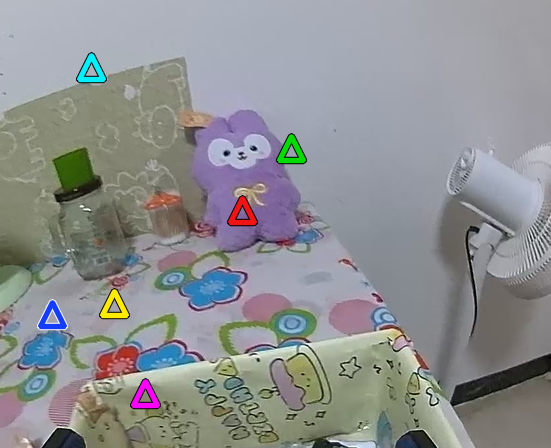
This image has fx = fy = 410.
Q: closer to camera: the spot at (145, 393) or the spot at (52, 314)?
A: The spot at (145, 393).
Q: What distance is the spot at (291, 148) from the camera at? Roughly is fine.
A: 27 in.
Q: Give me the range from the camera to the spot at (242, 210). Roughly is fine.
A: 22 in.
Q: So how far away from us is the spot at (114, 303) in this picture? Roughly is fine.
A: 19 in.
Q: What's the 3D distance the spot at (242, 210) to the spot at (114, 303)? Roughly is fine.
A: 8 in.
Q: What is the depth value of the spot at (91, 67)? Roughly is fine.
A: 23 in.
